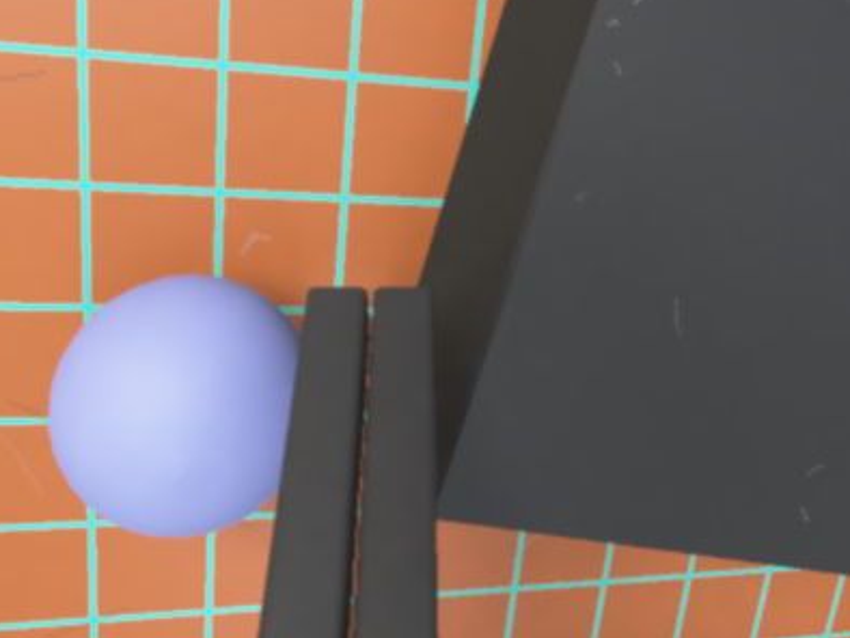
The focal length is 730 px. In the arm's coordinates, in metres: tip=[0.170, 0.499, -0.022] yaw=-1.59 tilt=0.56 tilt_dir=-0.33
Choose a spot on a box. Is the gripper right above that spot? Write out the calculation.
Box: at (773, 205)
Spot straight below the gripper: (346, 236)
Error right in the image ≈ 0.061 m
Error up in the image ≈ 0.014 m
Image right, in the arm's axes = (cos(yaw), sin(yaw)) = (cos(-1.59), sin(-1.59)) = (-0.019, -1.000)
Image up, in the arm's axes = (-sin(yaw), cos(yaw)) = (1.000, -0.019)
Move = error right * image right + error up * image up = 0.061 * (-0.019, -1.000) + 0.014 * (1.000, -0.019) = (0.013, -0.061) m
Goal = tip + move = (0.170, 0.499) + (0.013, -0.061) = (0.183, 0.438) m
Length of the move = sqrt(0.013^2 + (-0.061)^2) = 0.062 m
Lined up (within 0.02 m)? 0.062 >= 0.02, so no
